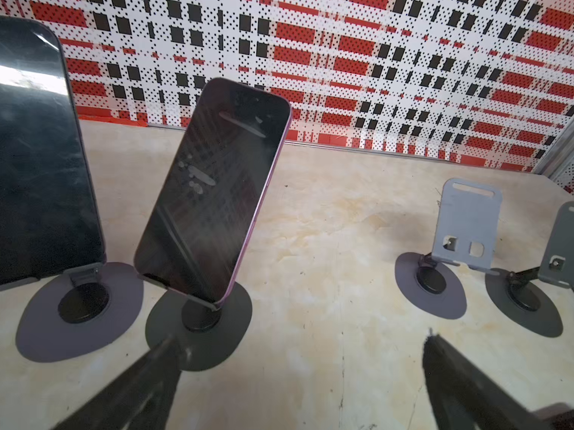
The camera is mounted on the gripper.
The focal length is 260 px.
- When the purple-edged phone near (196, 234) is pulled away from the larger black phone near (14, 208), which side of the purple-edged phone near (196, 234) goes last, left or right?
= left
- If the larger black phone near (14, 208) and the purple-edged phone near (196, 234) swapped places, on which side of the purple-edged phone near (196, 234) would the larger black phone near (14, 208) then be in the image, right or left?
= right
